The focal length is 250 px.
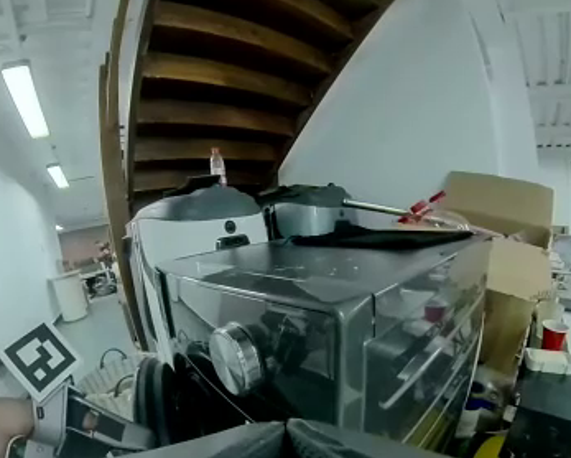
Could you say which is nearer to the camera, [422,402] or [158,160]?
[422,402]

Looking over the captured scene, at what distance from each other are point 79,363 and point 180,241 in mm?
720

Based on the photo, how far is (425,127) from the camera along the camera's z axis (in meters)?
1.363

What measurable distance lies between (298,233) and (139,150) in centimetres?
113.5

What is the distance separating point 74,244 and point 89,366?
8.981 ft

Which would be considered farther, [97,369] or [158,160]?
[158,160]

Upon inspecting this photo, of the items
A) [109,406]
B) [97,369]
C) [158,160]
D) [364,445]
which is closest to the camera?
[364,445]

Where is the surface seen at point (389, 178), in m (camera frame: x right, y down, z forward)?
(0.654, -0.339, 1.563)

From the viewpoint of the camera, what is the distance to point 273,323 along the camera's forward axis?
0.167 metres

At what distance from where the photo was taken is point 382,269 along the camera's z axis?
214 millimetres

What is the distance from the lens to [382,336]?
0.490ft

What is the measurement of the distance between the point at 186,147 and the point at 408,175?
1451mm

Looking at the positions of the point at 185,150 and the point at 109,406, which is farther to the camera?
the point at 185,150

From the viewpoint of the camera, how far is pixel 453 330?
0.266 meters

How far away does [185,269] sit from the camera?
37.8 cm

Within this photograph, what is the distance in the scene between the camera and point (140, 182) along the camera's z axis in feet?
5.501

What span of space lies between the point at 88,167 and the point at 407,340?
4.941m

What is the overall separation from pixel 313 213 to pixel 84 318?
145.10 inches

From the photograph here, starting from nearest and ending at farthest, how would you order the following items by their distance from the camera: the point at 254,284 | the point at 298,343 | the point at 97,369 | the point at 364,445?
the point at 364,445 < the point at 298,343 < the point at 254,284 < the point at 97,369

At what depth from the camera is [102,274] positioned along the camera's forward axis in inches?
144.81

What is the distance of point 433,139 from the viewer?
134.0 centimetres

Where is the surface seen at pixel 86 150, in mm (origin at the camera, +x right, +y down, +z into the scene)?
(-2836, -1286, 3141)

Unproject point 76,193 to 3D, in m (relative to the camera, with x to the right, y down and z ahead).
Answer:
(-3.309, -0.748, 3.422)
